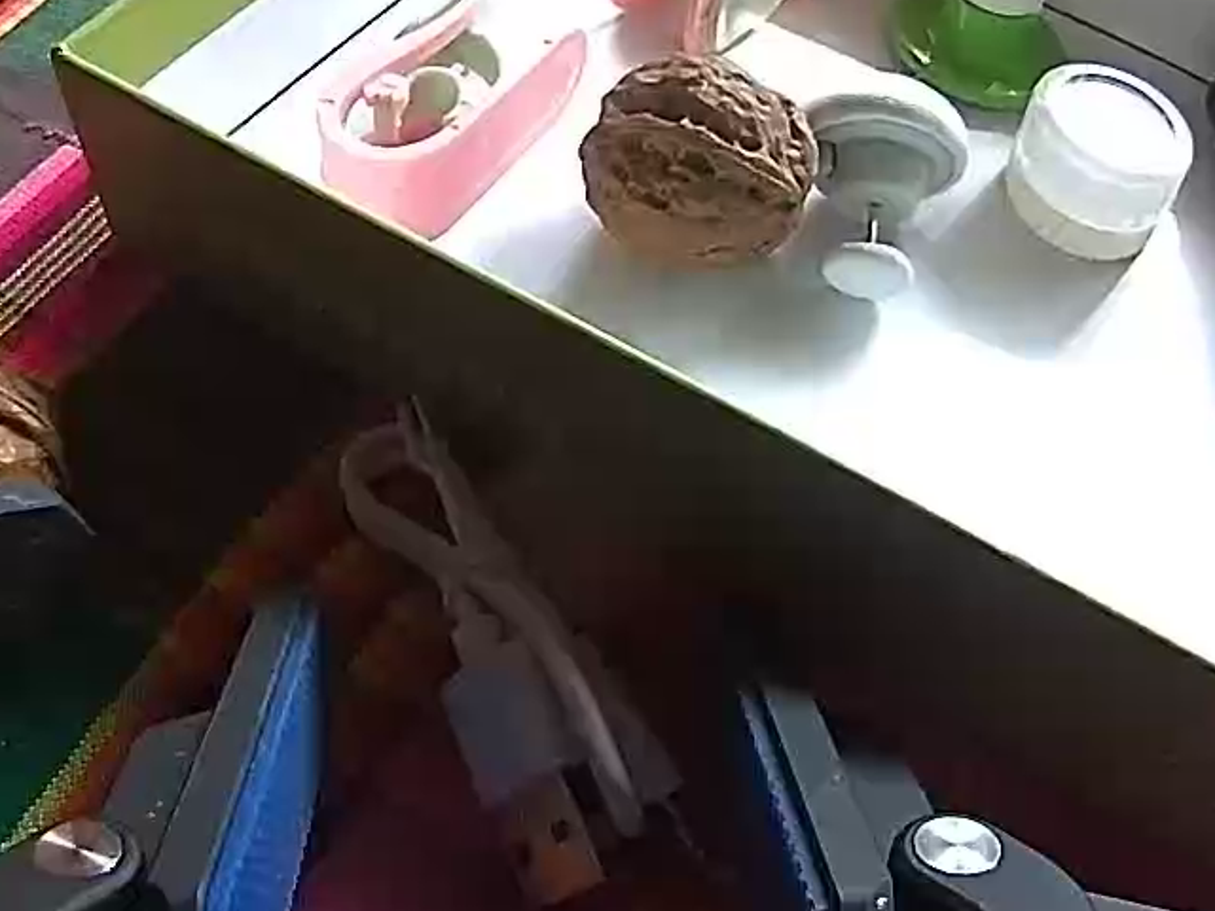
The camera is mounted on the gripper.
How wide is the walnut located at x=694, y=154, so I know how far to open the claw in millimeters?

29

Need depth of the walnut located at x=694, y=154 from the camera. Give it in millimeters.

143

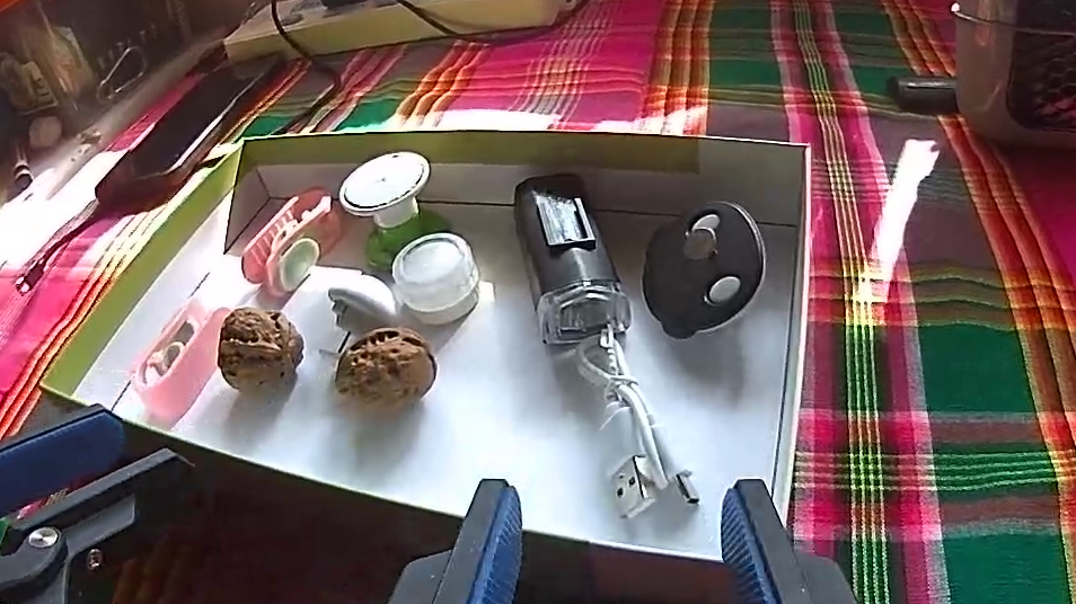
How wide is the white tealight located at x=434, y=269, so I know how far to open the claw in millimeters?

29

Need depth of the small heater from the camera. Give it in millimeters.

215

